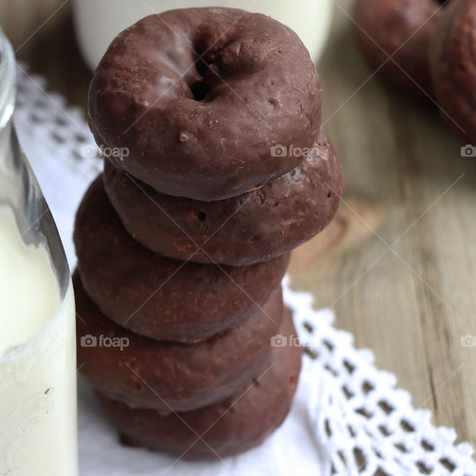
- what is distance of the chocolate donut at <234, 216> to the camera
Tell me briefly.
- The chocolate donut at <234, 216> sits about 42.0 cm away.
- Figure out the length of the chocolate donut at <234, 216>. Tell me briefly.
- Maybe 5.0 cm.
